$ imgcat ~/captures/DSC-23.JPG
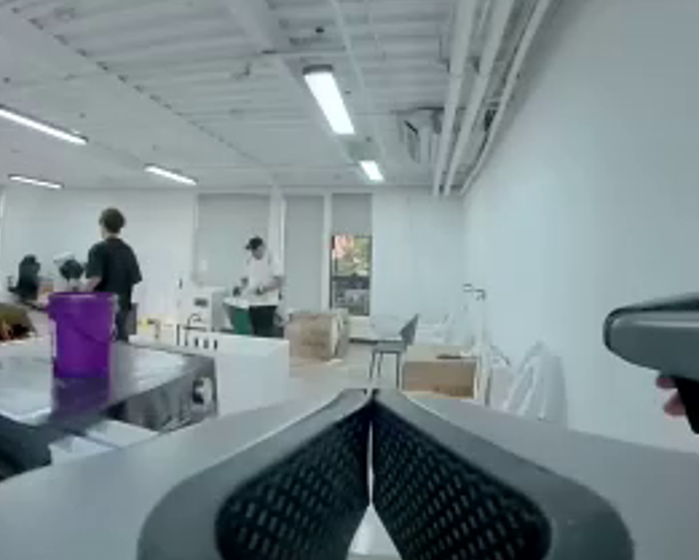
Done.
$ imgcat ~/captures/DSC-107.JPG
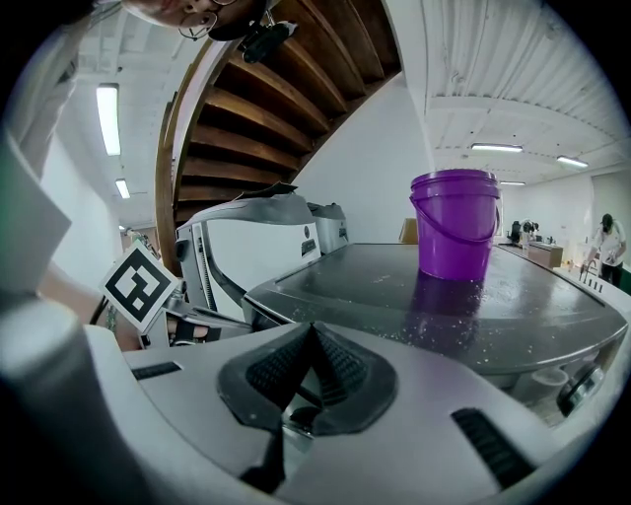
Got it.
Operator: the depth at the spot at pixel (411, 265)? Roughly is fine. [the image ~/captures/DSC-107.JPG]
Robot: 30 centimeters
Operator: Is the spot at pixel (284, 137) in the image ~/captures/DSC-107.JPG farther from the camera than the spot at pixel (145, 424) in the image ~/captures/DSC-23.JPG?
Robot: yes
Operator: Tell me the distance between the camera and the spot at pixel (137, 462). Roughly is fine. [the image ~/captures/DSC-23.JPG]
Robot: 8 centimeters
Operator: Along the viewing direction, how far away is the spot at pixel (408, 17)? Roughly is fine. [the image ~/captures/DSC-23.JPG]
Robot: 212 centimeters
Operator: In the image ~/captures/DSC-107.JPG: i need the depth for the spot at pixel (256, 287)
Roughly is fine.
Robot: 25 centimeters
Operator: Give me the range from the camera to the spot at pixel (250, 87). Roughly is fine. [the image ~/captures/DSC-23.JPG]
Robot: 322 centimeters
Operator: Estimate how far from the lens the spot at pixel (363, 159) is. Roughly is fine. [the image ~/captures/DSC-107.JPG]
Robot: 133 centimeters
